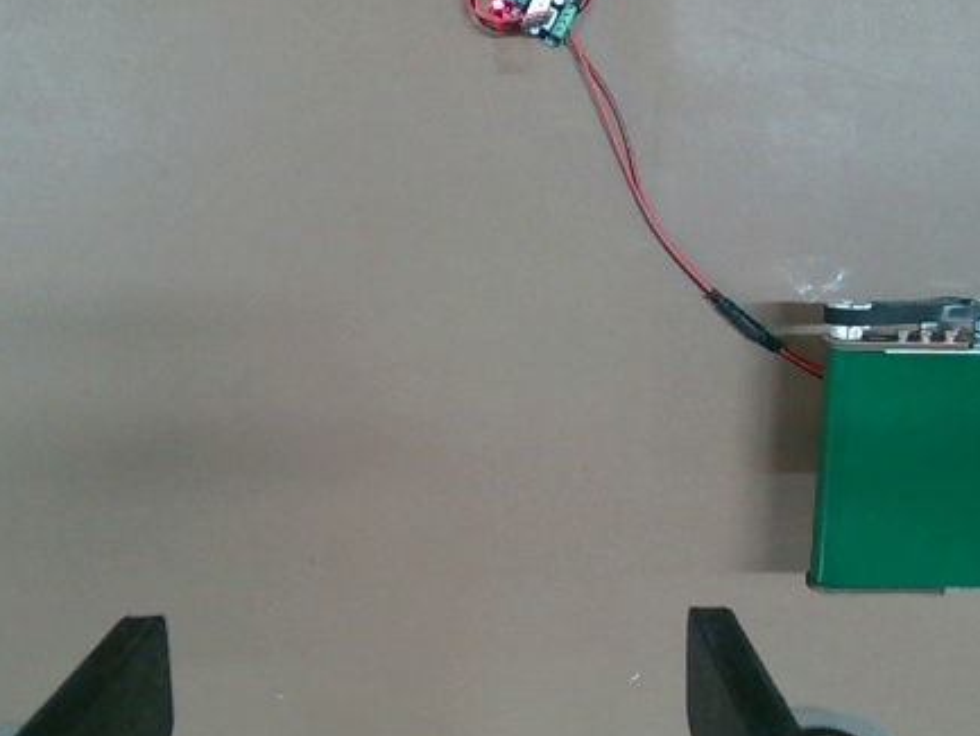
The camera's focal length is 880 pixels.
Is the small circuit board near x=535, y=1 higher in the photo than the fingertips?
Yes.
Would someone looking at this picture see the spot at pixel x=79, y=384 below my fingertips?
No.
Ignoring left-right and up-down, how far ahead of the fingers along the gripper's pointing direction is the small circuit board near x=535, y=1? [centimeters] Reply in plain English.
For the fingertips to be even with the small circuit board near x=535, y=1, the arm must advance 39.5 centimeters.
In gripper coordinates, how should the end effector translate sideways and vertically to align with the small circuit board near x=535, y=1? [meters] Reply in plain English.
The in-plane displacement from the gripper axis to the small circuit board near x=535, y=1 amounts to 0.038 meters right and 0.212 meters up.
